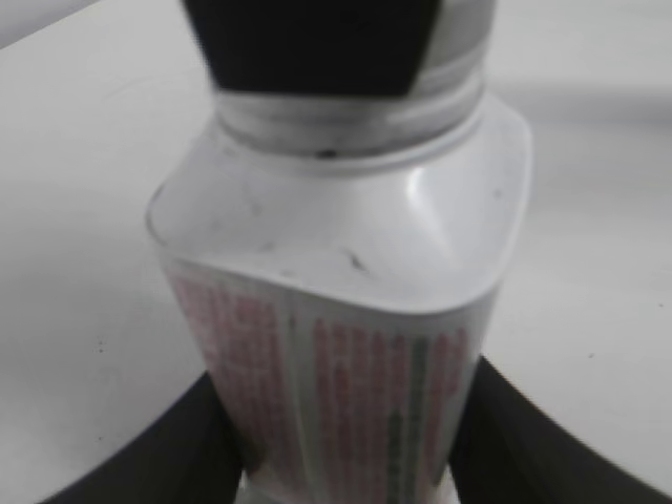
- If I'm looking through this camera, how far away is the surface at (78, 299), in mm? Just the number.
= 196
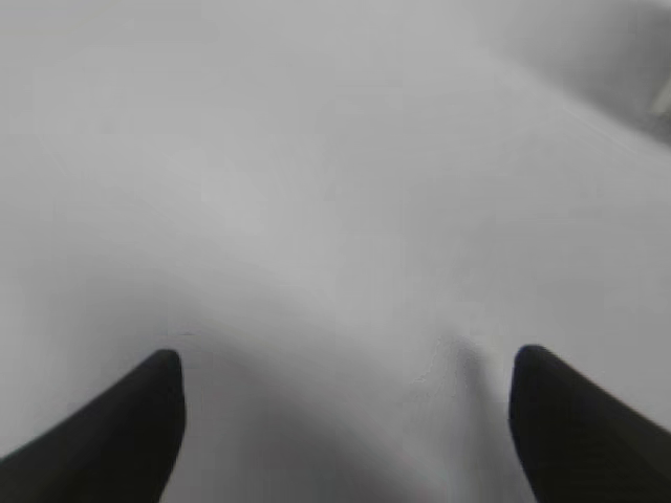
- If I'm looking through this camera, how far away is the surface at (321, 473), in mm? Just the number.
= 157
